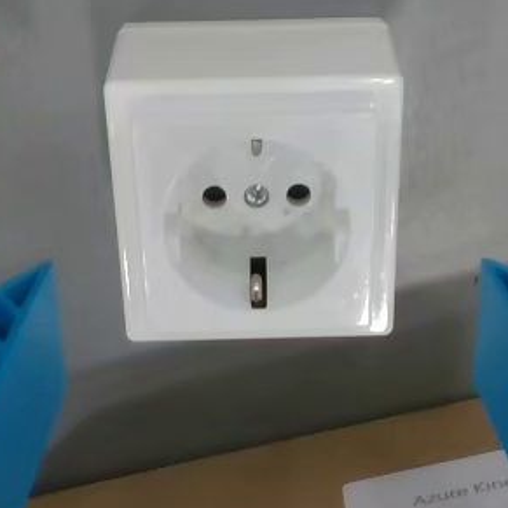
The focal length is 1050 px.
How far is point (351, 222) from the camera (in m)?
0.226
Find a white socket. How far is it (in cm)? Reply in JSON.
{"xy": [255, 131], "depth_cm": 21.5}
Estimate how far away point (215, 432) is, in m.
0.310
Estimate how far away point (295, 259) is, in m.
0.240
